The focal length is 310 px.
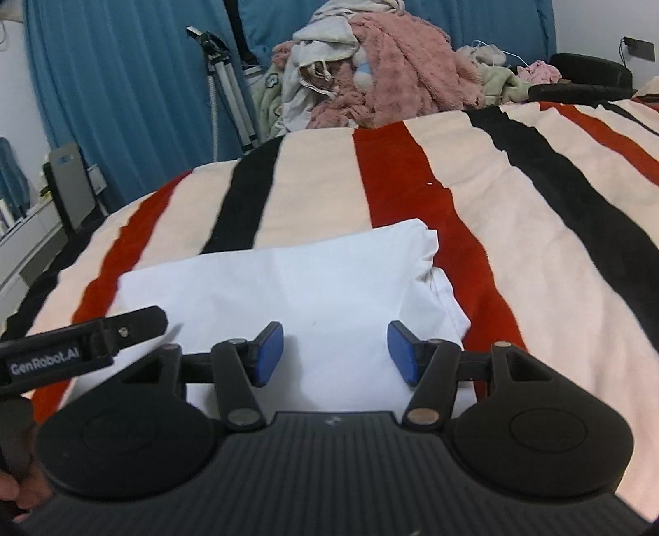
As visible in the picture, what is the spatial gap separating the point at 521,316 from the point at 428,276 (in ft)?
0.294

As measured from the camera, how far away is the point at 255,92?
126.4 cm

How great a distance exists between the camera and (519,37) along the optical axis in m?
1.193

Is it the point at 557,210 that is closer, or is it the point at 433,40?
the point at 557,210

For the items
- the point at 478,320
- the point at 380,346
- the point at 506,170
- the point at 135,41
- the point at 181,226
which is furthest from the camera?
the point at 135,41

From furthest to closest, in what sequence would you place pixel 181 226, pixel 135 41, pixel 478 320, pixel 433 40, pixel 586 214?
pixel 135 41, pixel 433 40, pixel 181 226, pixel 586 214, pixel 478 320

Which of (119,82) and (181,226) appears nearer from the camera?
(181,226)

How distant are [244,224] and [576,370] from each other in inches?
13.90

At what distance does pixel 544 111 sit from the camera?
17.57 inches

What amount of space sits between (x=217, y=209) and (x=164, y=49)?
4.665 ft

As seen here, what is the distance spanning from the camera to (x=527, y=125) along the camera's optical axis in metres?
0.409

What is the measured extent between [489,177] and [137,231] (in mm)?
526

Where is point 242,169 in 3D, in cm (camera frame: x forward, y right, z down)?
(49.0, -15.6, -14.7)

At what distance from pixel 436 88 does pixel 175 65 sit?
4.213 ft

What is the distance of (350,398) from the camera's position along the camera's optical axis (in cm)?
12.9

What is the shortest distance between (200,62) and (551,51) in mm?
2046

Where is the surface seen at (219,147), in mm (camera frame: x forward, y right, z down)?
(1357, -564, -530)

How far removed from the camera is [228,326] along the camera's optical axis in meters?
0.173

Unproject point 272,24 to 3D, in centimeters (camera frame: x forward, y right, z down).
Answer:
(115.4, -30.1, -112.4)

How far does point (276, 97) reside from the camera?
1167mm

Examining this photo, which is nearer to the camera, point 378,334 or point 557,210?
point 378,334

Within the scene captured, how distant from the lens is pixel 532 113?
453 mm

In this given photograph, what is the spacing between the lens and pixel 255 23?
1138 millimetres
